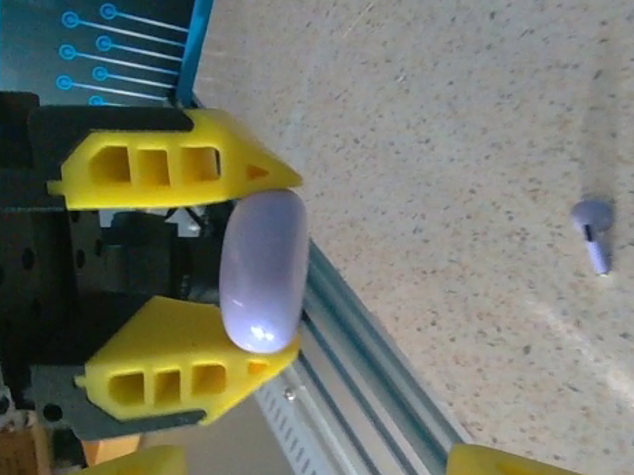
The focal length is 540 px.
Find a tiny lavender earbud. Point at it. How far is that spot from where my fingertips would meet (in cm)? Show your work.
Where the fingertips would meet: pixel (315, 470), depth ~ 9.3 cm
Tiny lavender earbud: pixel (593, 214), depth ~ 22.9 cm
Ahead = object depth - fingertip depth = 22.9 - 9.3 = 13.6 cm
Right of the fingertips ~ 12.2 cm
Down from the fingertips ~ -5.9 cm
Total distance = sqrt(ahead**2 + right**2 + down**2) = sqrt(13.6**2 + 12.2**2 + (-5.9)**2) = 19.2 cm
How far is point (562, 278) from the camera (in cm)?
25.2
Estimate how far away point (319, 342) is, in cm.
42.1
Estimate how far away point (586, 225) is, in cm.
22.8
